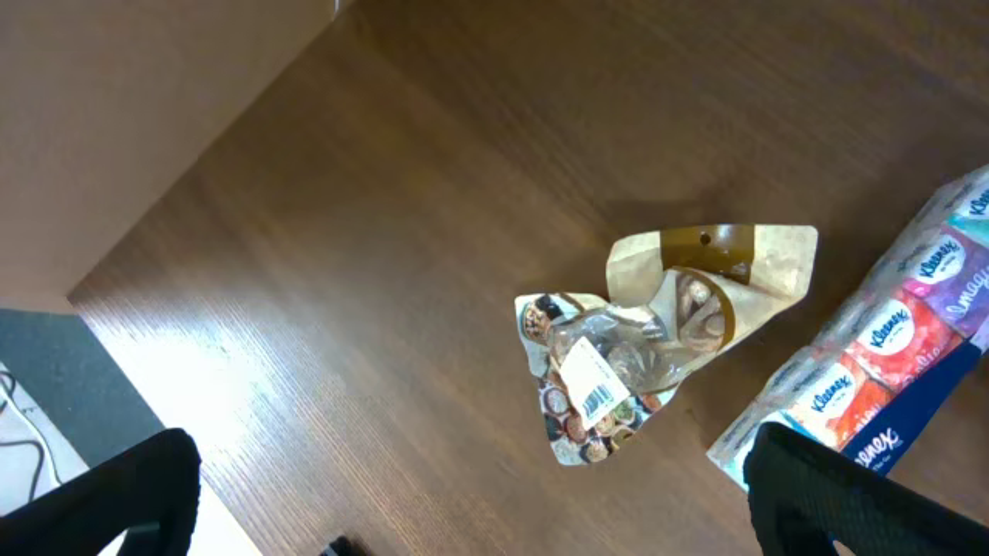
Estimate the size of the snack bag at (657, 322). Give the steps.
Actual span ≈ 20.5 cm
Opposite edges: (540, 389), (816, 234)
Span in the image = √((816 - 540)² + (389 - 234)²) = 317 px
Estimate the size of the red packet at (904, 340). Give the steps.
Actual span ≈ 5.5 cm
Opposite edges: (873, 374), (932, 311)
Span in the image = √((932 - 873)² + (374 - 311)²) = 86 px
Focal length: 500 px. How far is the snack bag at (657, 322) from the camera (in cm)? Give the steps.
Distance = focal length × actual span / span in the image = 500 × 20.5 / 317 = 32.3 cm
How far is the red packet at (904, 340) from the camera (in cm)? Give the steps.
Distance = focal length × actual span / span in the image = 500 × 5.5 / 86 = 32.0 cm
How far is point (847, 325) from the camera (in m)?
0.333
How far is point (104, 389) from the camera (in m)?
1.055
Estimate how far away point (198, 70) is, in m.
0.426
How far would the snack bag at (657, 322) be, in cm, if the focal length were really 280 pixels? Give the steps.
Distance = focal length × actual span / span in the image = 280 × 20.5 / 317 = 18.1 cm
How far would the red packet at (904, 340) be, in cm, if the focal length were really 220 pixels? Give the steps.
Distance = focal length × actual span / span in the image = 220 × 5.5 / 86 = 14.1 cm
